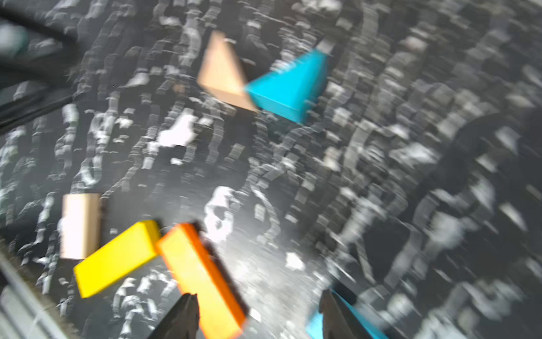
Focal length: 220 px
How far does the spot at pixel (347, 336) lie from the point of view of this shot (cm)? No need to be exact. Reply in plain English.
The range from the camera to the spot at pixel (347, 336) is 7 cm.
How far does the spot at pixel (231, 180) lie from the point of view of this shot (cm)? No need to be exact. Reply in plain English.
The range from the camera to the spot at pixel (231, 180) is 18 cm.
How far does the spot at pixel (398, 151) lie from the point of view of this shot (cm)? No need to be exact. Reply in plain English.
The range from the camera to the spot at pixel (398, 151) is 16 cm.
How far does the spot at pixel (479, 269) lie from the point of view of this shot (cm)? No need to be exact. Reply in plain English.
The range from the camera to the spot at pixel (479, 269) is 14 cm.
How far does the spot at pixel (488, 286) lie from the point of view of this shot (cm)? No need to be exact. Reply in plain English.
The range from the camera to the spot at pixel (488, 286) is 14 cm.
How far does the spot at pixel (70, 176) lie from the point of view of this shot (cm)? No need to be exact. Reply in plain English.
The range from the camera to the spot at pixel (70, 176) is 23 cm.
